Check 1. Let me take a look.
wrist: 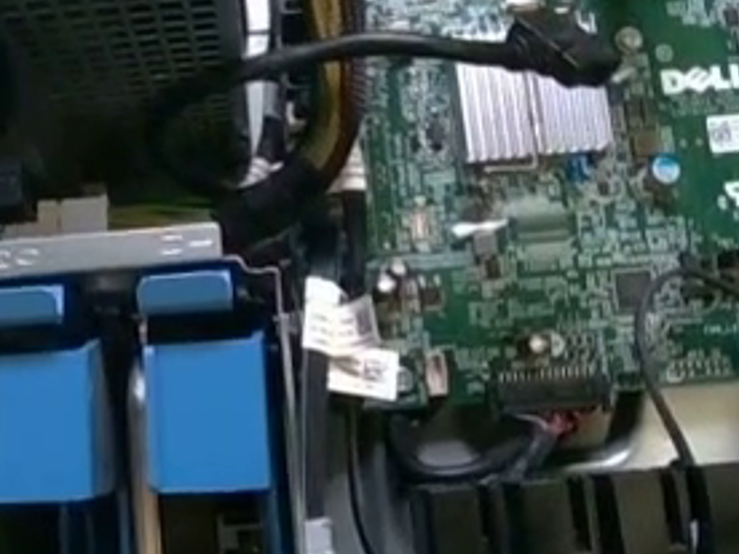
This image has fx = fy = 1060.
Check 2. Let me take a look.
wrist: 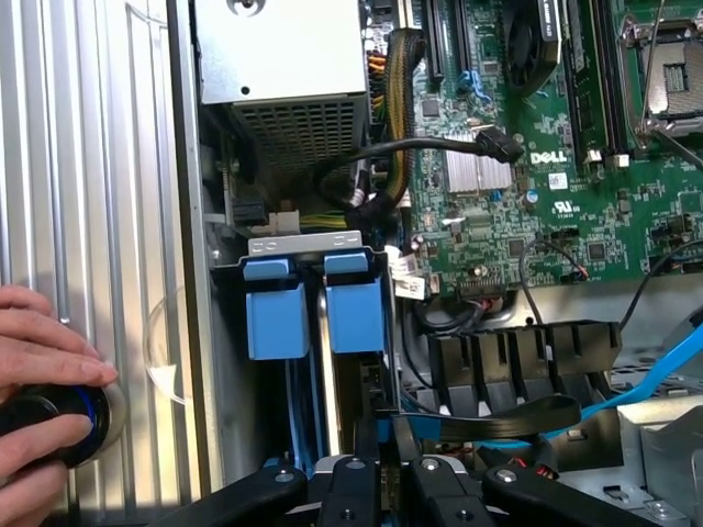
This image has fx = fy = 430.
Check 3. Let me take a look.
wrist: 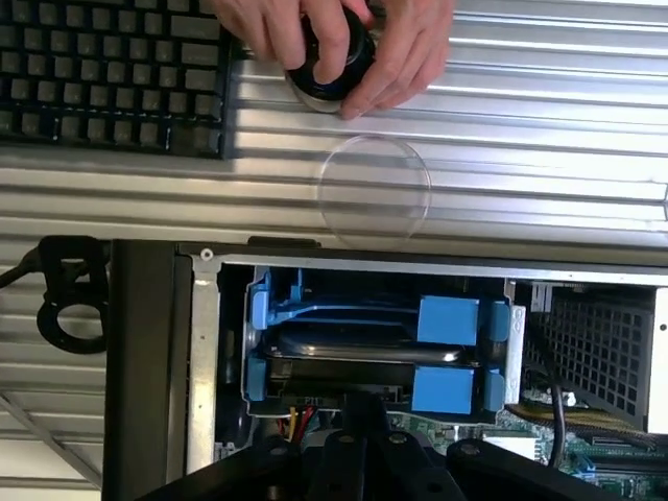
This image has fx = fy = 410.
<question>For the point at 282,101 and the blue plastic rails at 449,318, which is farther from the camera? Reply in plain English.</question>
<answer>Given the point at 282,101 and the blue plastic rails at 449,318, the farther one from the lens is the point at 282,101.</answer>
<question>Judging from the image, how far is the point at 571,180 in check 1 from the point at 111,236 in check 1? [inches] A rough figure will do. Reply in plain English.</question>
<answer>The distance separating the point at 571,180 in check 1 and the point at 111,236 in check 1 is roughly 7 in.</answer>
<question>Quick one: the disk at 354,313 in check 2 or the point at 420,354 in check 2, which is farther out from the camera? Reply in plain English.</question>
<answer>Of the point at 420,354 in check 2 and the disk at 354,313 in check 2, the camera is farther from the point at 420,354 in check 2.</answer>
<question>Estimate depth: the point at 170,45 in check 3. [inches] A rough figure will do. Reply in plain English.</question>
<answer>The picture puts the point at 170,45 in check 3 at a depth of 12 in.</answer>
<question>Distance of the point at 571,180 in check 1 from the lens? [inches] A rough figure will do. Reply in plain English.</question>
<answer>From where the picture was taken, the point at 571,180 in check 1 is about 13 in away.</answer>
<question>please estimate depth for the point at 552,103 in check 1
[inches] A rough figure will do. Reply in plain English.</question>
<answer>The distance from the camera to the point at 552,103 in check 1 is 13 in.</answer>
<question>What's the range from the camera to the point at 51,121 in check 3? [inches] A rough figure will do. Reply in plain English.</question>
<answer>The picture puts the point at 51,121 in check 3 at a depth of 12 in.</answer>
